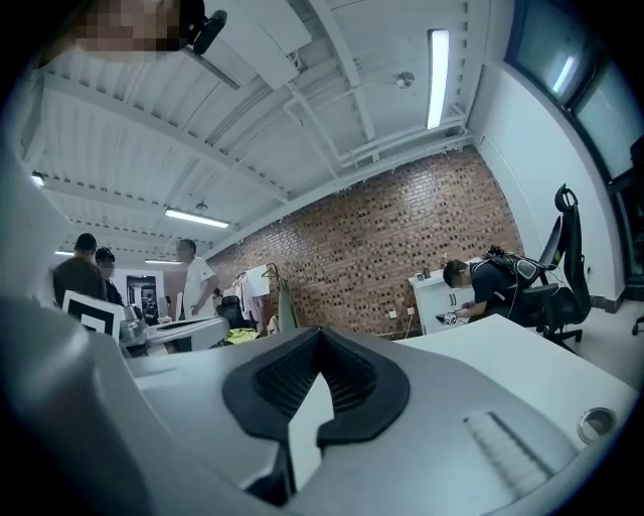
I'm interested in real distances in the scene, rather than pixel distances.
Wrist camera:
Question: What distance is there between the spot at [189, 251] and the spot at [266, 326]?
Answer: 1.90 metres

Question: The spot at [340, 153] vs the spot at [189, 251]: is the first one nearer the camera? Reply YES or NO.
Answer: NO

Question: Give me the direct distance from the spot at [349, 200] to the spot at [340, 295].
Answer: 1.47 metres

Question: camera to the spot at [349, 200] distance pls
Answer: 2.28 metres

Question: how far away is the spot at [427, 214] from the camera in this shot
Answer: 1.79 metres

